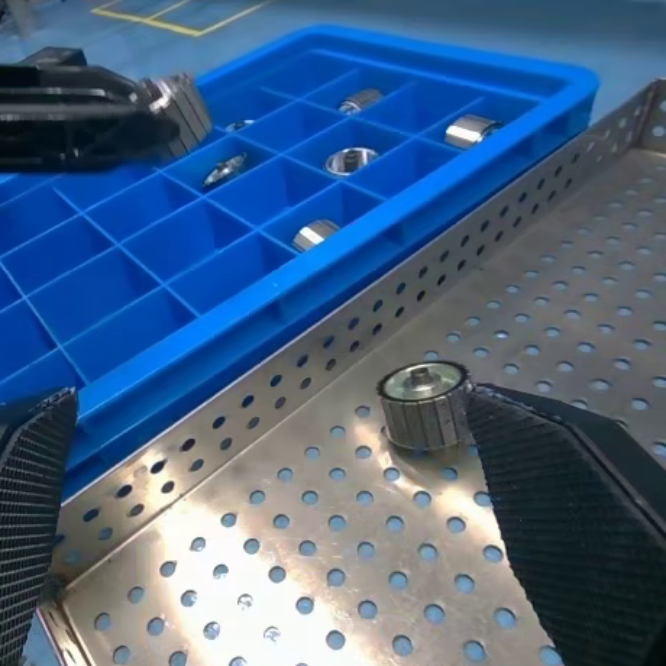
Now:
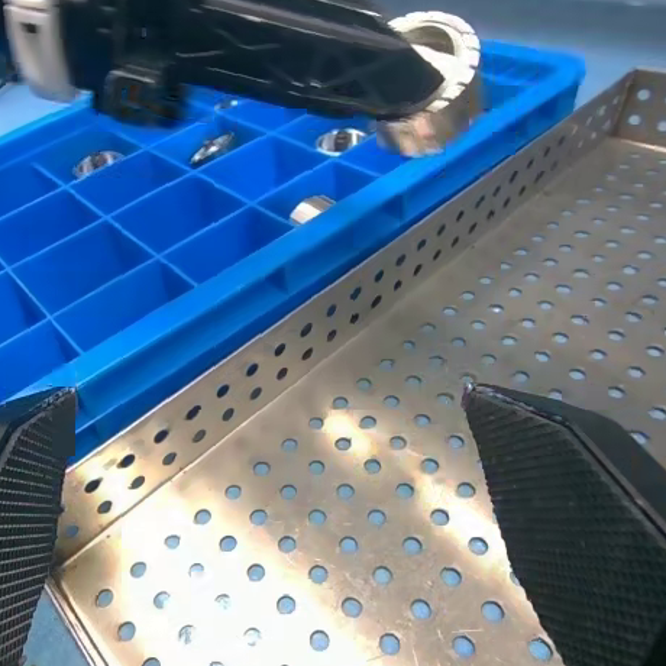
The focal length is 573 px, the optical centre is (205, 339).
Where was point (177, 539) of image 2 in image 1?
[173, 565]
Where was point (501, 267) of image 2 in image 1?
[509, 290]
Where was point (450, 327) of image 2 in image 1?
[453, 355]
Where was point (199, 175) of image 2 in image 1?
[208, 200]
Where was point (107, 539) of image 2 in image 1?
[108, 564]
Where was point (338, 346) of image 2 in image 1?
[338, 374]
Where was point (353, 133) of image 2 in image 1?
[364, 152]
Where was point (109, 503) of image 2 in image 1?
[109, 530]
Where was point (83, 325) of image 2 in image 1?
[91, 354]
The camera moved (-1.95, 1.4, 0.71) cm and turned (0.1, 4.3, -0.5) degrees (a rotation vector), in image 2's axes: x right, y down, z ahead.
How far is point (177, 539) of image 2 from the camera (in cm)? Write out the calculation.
In image 1: (173, 565)
Lens distortion: small
Corrected for the turn = (173, 565) rotated by (-0.1, -4.3, 0.5) degrees = (128, 567)
Disparity in x = 128 - 177 = -49 px
Pixels from centre = 128 - 205 = -77 px
Depth = (focal length * move right - pixels from centre * move ahead) / disparity = (573 * (-1.95) - (-77) * 0.71) / (-49) = (-1117.35 - (-54.67)) / (-49) = -1062.68 / (-49) = 21.7 cm
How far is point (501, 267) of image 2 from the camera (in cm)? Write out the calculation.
In image 1: (509, 290)
Lens distortion: small
Corrected for the turn = (509, 290) rotated by (-0.1, -4.3, 0.5) degrees = (456, 295)
Disparity in x = 456 - 501 = -45 px
Pixels from centre = 456 - 205 = 251 px
Depth = (focal length * move right - pixels from centre * move ahead) / disparity = (573 * (-1.95) - 251 * 0.71) / (-45) = (-1117.35 - 178.21) / (-45) = -1295.56 / (-45) = 28.8 cm
